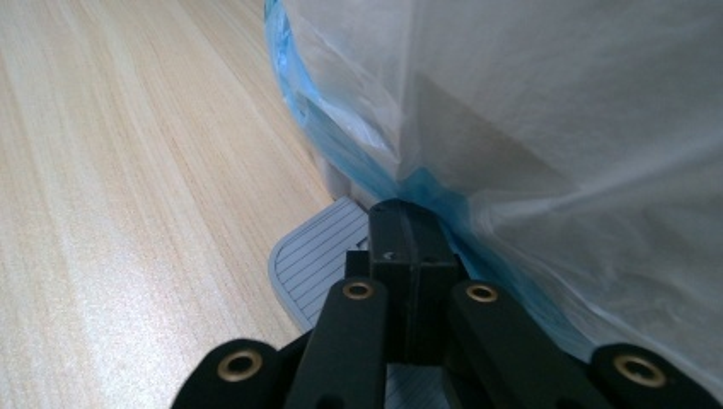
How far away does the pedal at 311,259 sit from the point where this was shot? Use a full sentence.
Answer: The pedal at 311,259 sits 111 mm from the camera.
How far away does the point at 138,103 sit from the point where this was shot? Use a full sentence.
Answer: The point at 138,103 sits 154 mm from the camera.
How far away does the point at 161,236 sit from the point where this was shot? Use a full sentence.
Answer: The point at 161,236 sits 121 mm from the camera.
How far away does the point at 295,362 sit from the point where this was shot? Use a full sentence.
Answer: The point at 295,362 sits 62 mm from the camera.
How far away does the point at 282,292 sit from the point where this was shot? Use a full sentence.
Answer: The point at 282,292 sits 108 mm from the camera.
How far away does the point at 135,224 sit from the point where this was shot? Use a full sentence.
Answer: The point at 135,224 sits 123 mm from the camera.
